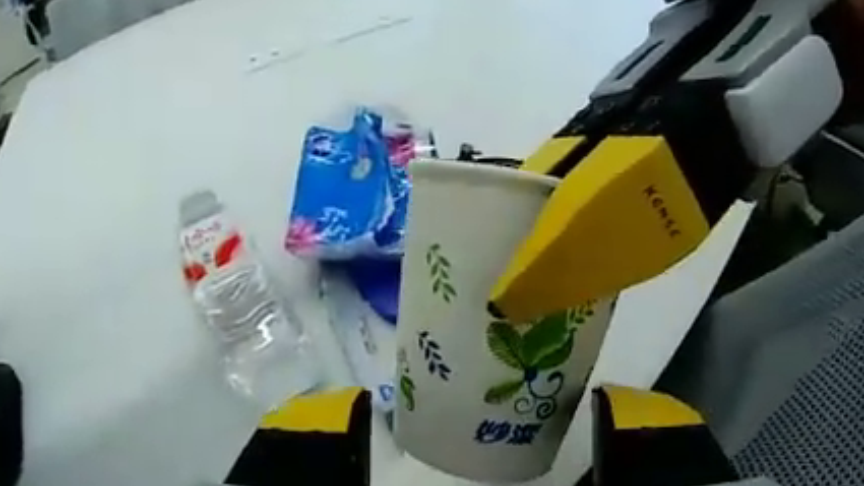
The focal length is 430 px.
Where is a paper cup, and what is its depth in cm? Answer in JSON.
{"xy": [490, 389], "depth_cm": 9.6}
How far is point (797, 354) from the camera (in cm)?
17.9
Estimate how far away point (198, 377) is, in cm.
20.4
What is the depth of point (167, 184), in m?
0.325
